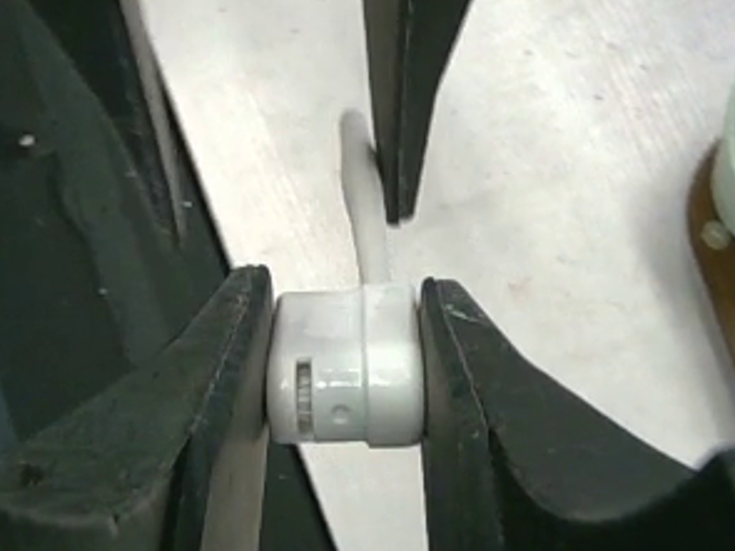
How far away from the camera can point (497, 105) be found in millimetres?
465

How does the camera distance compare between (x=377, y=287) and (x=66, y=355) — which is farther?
(x=66, y=355)

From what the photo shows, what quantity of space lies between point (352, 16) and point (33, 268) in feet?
0.687

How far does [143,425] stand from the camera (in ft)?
0.290

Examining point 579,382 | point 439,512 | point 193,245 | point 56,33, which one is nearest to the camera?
point 439,512

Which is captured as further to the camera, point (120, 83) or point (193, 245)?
point (193, 245)

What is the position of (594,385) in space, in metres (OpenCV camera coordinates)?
(0.103, 0.049, 0.453)

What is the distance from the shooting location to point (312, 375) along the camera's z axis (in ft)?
0.429

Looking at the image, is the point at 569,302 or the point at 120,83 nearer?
the point at 120,83

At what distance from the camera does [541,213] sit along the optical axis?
46.0 cm

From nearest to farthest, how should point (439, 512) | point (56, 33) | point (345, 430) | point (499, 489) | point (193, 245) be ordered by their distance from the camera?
1. point (499, 489)
2. point (439, 512)
3. point (345, 430)
4. point (56, 33)
5. point (193, 245)

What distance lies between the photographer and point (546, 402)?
0.311ft

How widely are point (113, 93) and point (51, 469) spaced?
138 mm

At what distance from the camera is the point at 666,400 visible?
17.56 inches

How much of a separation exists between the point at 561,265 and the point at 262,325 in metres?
0.346

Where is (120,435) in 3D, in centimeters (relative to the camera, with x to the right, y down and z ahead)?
(-2.1, 1.4, 8.6)

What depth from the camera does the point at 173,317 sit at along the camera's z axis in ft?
1.620

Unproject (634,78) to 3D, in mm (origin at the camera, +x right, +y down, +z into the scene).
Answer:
(125, -92, 453)

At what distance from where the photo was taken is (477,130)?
467 mm

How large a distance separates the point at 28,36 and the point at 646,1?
319mm

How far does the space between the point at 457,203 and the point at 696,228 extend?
0.110 metres

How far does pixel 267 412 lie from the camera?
12.7cm

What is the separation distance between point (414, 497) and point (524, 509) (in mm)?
411
